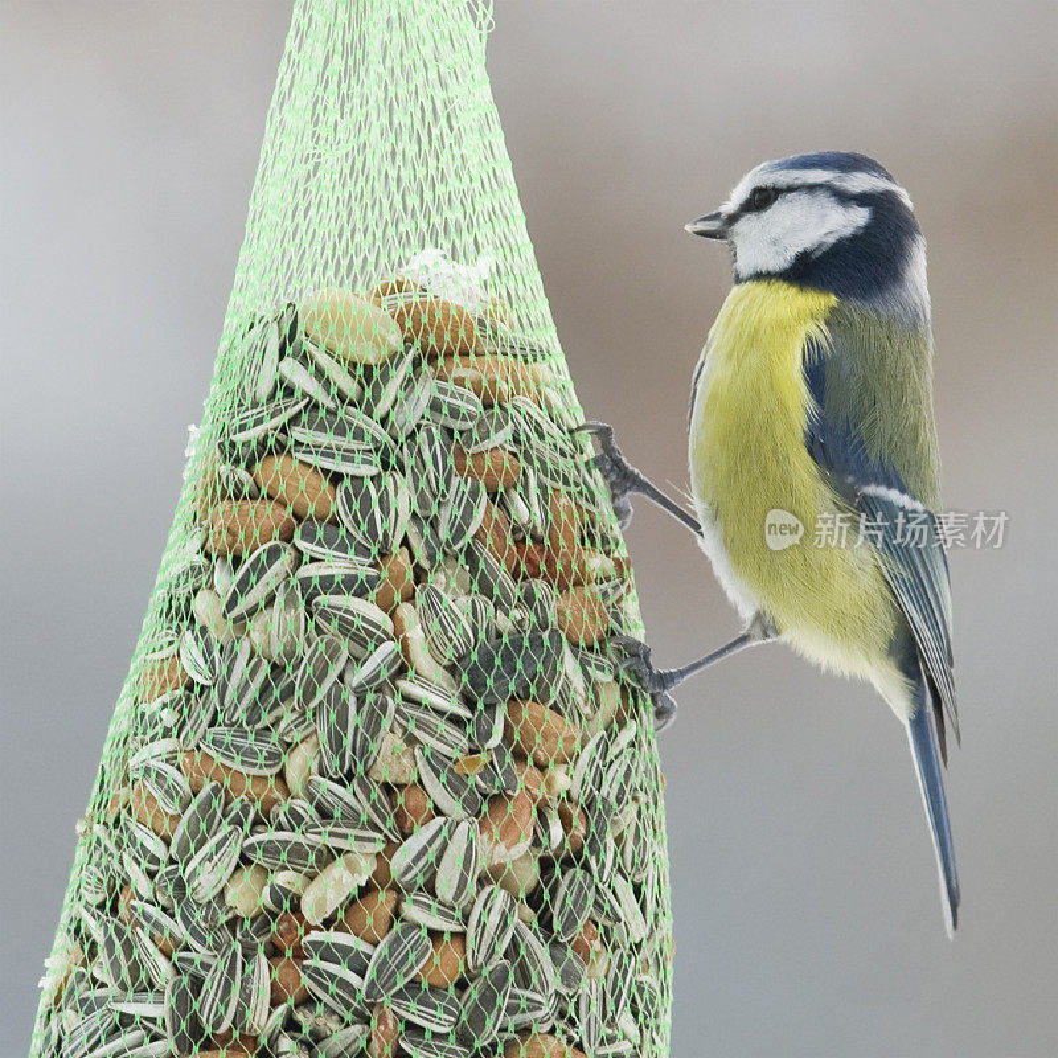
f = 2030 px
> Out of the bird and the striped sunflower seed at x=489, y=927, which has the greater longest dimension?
bird
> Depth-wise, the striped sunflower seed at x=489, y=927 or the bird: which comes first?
striped sunflower seed
